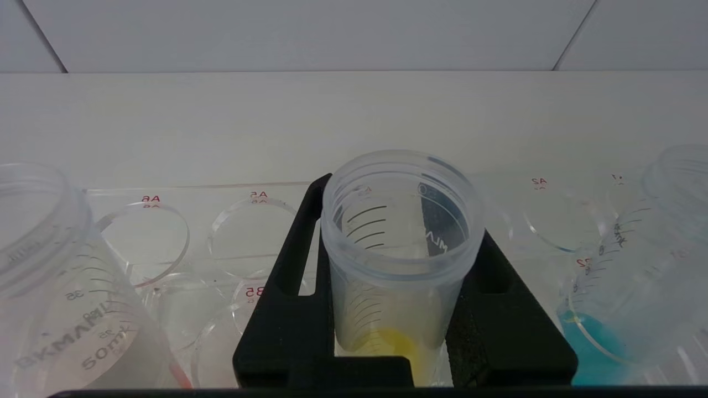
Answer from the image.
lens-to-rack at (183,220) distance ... 196 mm.
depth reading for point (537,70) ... 294 mm.
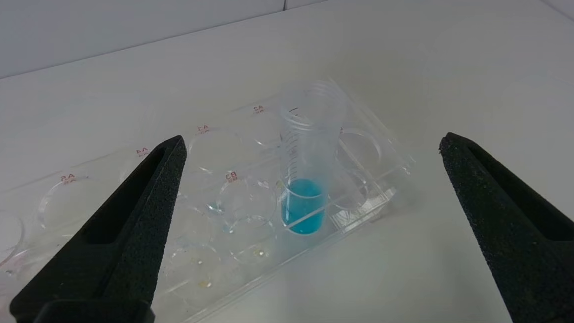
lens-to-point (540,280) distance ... 71 mm.
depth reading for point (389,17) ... 416 mm.
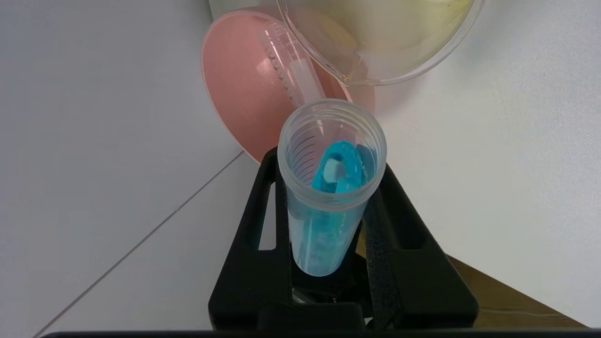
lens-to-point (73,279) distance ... 300 mm.
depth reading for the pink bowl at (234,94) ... 280 mm.
